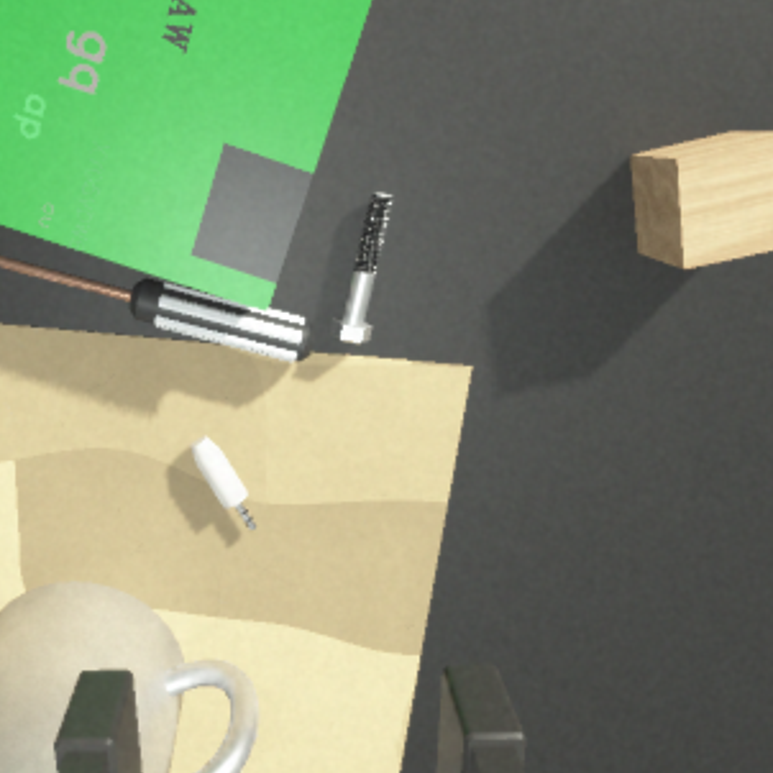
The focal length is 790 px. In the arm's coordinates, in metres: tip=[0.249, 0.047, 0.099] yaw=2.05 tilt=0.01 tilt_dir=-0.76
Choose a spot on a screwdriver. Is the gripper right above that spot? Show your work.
Screwdriver: at (185, 310)
Spot straight below the gripper: (287, 366)
Offset right in the picture ≈ -0.034 m
Offset up in the picture ≈ 0.024 m
Picture right, in the arm's axes = (cos(yaw), sin(yaw)) = (cos(2.05), sin(2.05)) = (-0.461, 0.887)
Picture up, in the arm's axes = (-sin(yaw), cos(yaw)) = (-0.887, -0.461)
Move = offset right · picture right + offset up · picture up = -0.034 · (-0.461, 0.887) + 0.024 · (-0.887, -0.461) = (-0.006, -0.041) m
Target = tip + move = (0.249, 0.047) + (-0.006, -0.041) = (0.243, 0.006) m
Length of the move = √((-0.006)² + (-0.041)²) = 0.041 m
Lined up (within 0.02 m)? 0.041 ≥ 0.02, so no
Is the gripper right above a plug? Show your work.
Plug: at (221, 477)
Spot straight below the gripper: (287, 366)
Offset right in the picture ≈ -0.024 m
Offset up in the picture ≈ -0.038 m
Picture right, in the arm's axes = (cos(yaw), sin(yaw)) = (cos(2.05), sin(2.05)) = (-0.461, 0.887)
Picture up, in the arm's axes = (-sin(yaw), cos(yaw)) = (-0.887, -0.461)
Move = offset right · picture right + offset up · picture up = -0.024 · (-0.461, 0.887) + (-0.038) · (-0.887, -0.461) = (0.045, -0.004) m
Target = tip + move = (0.249, 0.047) + (0.045, -0.004) = (0.294, 0.043) m
Length of the move = √(0.045² + (-0.004)²) = 0.045 m
Lined up (within 0.02 m)? 0.045 ≥ 0.02, so no
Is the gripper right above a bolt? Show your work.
Bolt: at (362, 275)
Spot straight below the gripper: (287, 366)
Offset right in the picture ≈ 0.025 m
Offset up in the picture ≈ 0.035 m
Picture right, in the arm's axes = (cos(yaw), sin(yaw)) = (cos(2.05), sin(2.05)) = (-0.461, 0.887)
Picture up, in the arm's axes = (-sin(yaw), cos(yaw)) = (-0.887, -0.461)
Move = offset right · picture right + offset up · picture up = 0.025 · (-0.461, 0.887) + 0.035 · (-0.887, -0.461) = (-0.043, 0.006) m
Target = tip + move = (0.249, 0.047) + (-0.043, 0.006) = (0.206, 0.053) m
Length of the move = √((-0.043)² + 0.006²) = 0.043 m
Lined up (within 0.02 m)? 0.043 ≥ 0.02, so no
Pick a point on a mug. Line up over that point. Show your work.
Mug: at (19, 733)
Spot straight below the gripper: (287, 366)
Offset right in the picture ≈ -0.082 m
Offset up in the picture ≈ -0.088 m
Picture right, in the arm's axes = (cos(yaw), sin(yaw)) = (cos(2.05), sin(2.05)) = (-0.461, 0.887)
Picture up, in the arm's axes = (-sin(yaw), cos(yaw)) = (-0.887, -0.461)
Move = offset right · picture right + offset up · picture up = -0.082 · (-0.461, 0.887) + (-0.088) · (-0.887, -0.461) = (0.116, -0.032) m
Target = tip + move = (0.249, 0.047) + (0.116, -0.032) = (0.365, 0.015) m
Length of the move = √(0.116² + (-0.032)²) = 0.120 m
Lined up before the move (within 0.02 m)? 0.120 ≥ 0.02, so no
